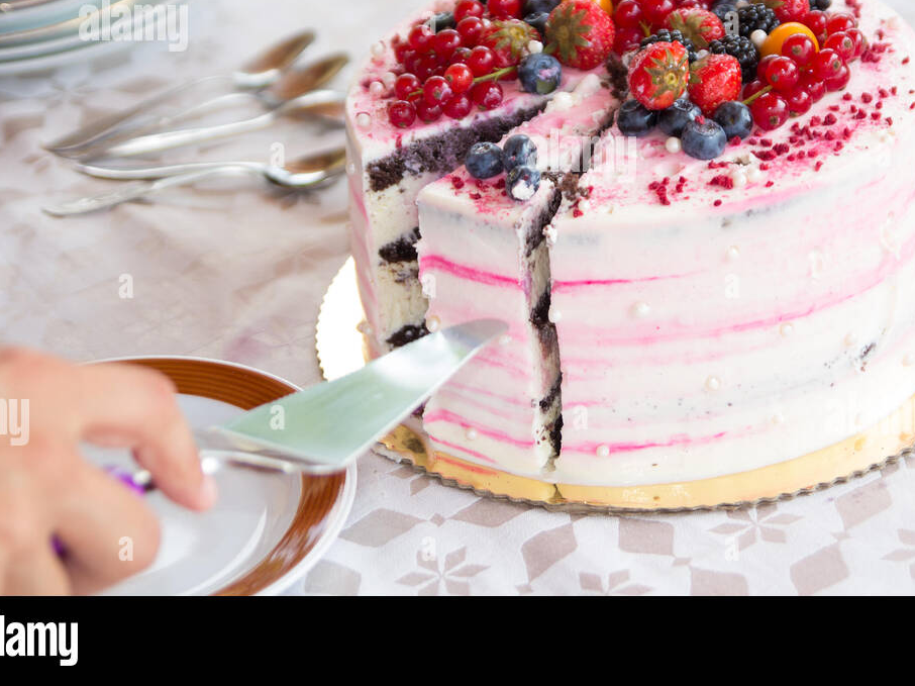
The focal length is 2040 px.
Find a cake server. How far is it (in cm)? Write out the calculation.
Pixel: (343, 407)
Edge pixels: (138, 486), (506, 331)
Size in the image = √((506 − 138)² + (486 − 331)²) = 399 px
Real size ≈ 13.5 cm
Distance = focal length × real size / size in the image = 2040 × 13.5 / 399 = 69.0 cm
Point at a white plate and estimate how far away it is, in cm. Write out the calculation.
Pixel: (244, 507)
Edge pixels: (215, 361), (249, 594)
Size in the image = √((249 − 215)² + (594 − 361)²) = 235 px
Real size ≈ 8.0 cm
Distance = focal length × real size / size in the image = 2040 × 8.0 / 235 = 69.4 cm
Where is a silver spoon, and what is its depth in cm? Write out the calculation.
Pixel: (199, 171)
Edge pixels: (43, 208), (343, 161)
Size in the image = √((343 − 43)² + (208 − 161)²) = 304 px
Real size ≈ 13.7 cm
Distance = focal length × real size / size in the image = 2040 × 13.7 / 304 = 91.9 cm
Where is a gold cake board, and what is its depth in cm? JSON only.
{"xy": [769, 483], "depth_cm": 73.5}
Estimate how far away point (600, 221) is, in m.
0.69
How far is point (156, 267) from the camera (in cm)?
88.2
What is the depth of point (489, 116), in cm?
75.4
